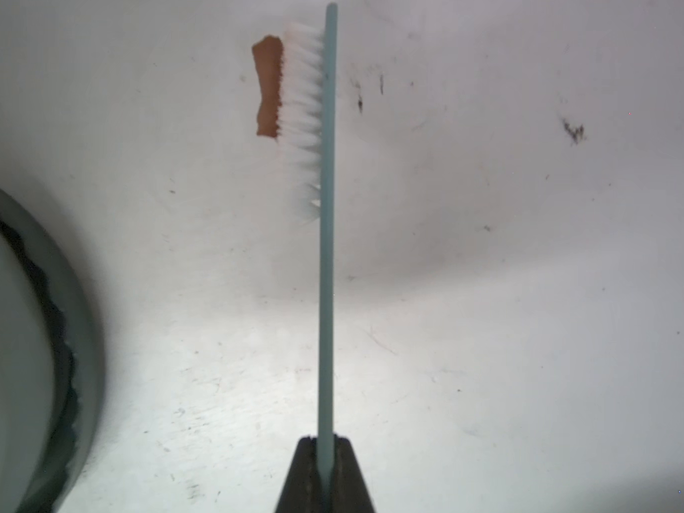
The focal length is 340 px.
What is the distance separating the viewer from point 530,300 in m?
0.182

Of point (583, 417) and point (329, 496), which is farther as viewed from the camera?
point (583, 417)

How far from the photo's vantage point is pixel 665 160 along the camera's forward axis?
7.20 inches

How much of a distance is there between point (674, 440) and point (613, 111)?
0.549 ft

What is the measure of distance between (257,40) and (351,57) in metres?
0.046

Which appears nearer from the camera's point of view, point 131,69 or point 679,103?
point 131,69

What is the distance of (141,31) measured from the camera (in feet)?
0.519

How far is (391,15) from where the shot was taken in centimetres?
16.8

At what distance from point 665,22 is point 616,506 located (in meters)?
0.235

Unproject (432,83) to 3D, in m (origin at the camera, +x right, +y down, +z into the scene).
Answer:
(0.044, -0.079, 0.171)

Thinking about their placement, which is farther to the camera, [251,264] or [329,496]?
[251,264]

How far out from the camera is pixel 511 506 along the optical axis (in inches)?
7.47

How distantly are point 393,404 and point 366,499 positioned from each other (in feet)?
0.394

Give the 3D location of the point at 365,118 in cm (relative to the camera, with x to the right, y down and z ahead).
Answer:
(1.1, -6.3, 16.9)

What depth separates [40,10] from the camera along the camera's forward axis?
6.06 inches

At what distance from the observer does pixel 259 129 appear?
16.5 centimetres

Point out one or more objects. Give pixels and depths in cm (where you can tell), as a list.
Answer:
- reddish-brown scrap [268, 88]: 16.4 cm
- brush [327, 277]

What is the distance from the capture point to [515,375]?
0.184 metres
